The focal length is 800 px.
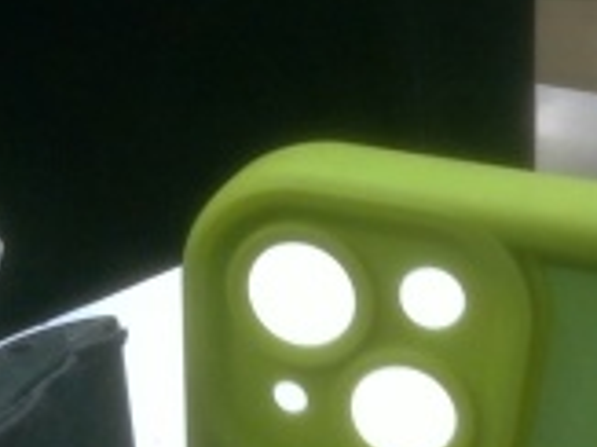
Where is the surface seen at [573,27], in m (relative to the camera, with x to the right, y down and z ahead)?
(0.636, -0.456, 1.805)

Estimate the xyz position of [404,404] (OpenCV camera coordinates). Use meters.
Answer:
(0.011, 0.018, 0.078)

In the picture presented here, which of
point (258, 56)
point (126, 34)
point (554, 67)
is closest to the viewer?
point (126, 34)

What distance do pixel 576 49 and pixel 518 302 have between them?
6.278ft

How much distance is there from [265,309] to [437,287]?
2.6cm

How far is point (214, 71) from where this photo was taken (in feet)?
4.14

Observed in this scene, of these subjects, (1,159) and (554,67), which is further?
(554,67)

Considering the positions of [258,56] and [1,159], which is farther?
[258,56]

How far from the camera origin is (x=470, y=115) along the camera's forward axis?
4.863ft

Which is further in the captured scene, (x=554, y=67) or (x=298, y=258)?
(x=554, y=67)

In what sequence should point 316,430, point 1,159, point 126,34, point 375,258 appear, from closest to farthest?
point 375,258
point 316,430
point 1,159
point 126,34

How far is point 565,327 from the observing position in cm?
6.5

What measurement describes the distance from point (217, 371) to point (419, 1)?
1452mm

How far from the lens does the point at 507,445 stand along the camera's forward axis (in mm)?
69

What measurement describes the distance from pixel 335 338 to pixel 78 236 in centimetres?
105.0

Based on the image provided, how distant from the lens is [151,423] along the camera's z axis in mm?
380

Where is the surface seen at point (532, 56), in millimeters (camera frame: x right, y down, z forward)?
(406, -289, 1354)

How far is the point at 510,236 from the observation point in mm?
64

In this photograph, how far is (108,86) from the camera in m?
1.12

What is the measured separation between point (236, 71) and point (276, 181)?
48.71 inches

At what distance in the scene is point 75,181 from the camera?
1.09 m

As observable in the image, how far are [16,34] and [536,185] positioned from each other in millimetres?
1037

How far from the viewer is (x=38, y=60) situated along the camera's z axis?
1.04 m
